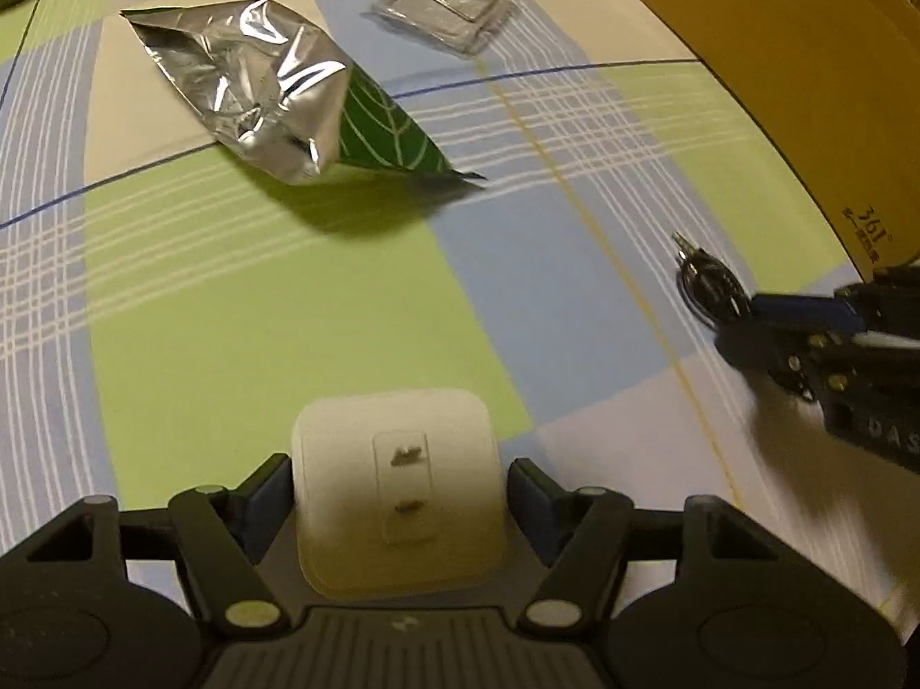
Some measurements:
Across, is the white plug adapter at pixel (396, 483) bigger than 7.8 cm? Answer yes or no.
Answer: no
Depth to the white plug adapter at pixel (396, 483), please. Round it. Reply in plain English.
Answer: The white plug adapter at pixel (396, 483) is at a depth of 0.13 m.
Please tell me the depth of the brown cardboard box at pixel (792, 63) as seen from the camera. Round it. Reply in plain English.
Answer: Along the camera's viewing axis, the brown cardboard box at pixel (792, 63) is 0.21 m out.
